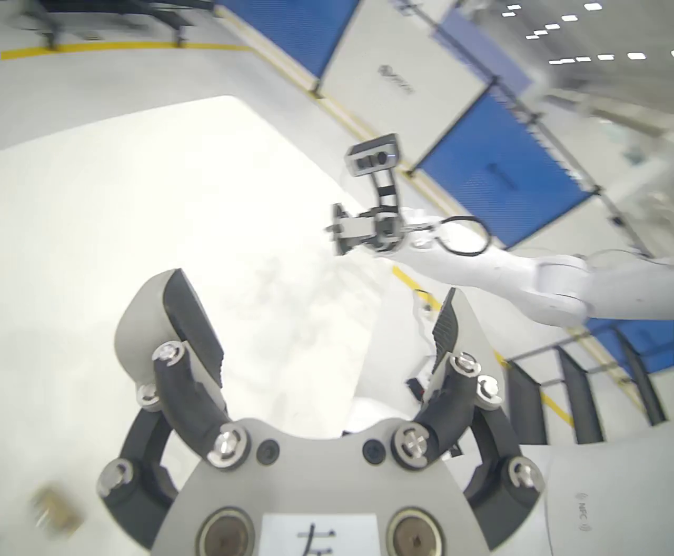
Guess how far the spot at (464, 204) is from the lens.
9.3 feet.

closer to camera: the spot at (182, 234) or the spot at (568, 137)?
The spot at (182, 234).

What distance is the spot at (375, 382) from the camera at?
4.1 feet.

